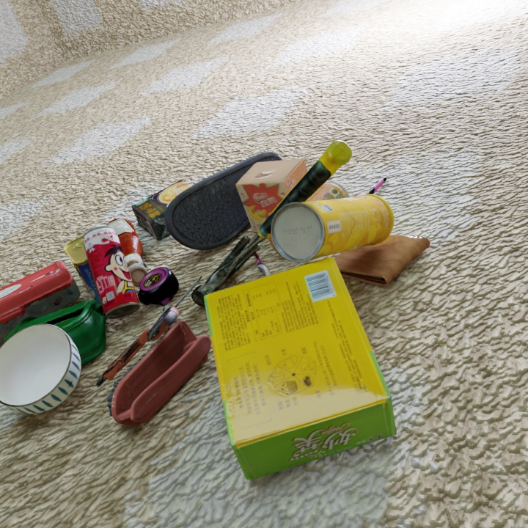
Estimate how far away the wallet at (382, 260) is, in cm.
92.4
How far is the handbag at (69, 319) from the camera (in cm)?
97.4
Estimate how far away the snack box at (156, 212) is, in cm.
126.9
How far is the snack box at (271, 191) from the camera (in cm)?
109.8
